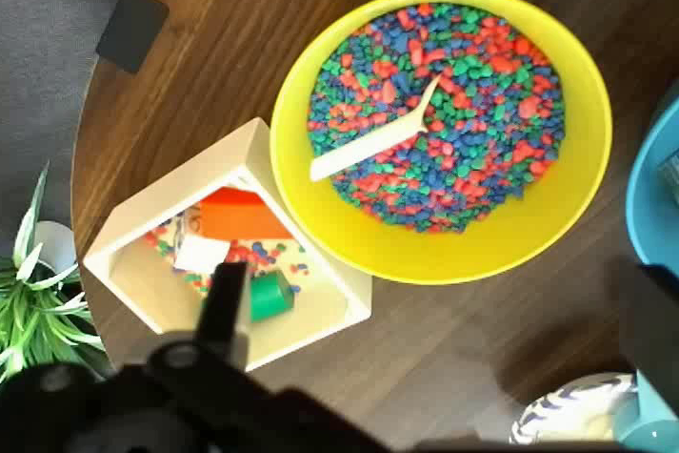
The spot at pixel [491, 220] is four centimetres above the table.
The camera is forty centimetres above the table.
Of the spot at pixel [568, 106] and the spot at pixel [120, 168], the spot at pixel [120, 168] is lower.
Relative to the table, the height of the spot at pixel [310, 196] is five centimetres.
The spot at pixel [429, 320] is zero centimetres above the table.
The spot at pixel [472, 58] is four centimetres above the table.
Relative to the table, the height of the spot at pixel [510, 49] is three centimetres.
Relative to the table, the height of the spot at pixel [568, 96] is four centimetres.
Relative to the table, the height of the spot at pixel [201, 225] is three centimetres.
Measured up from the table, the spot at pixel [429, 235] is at four centimetres.
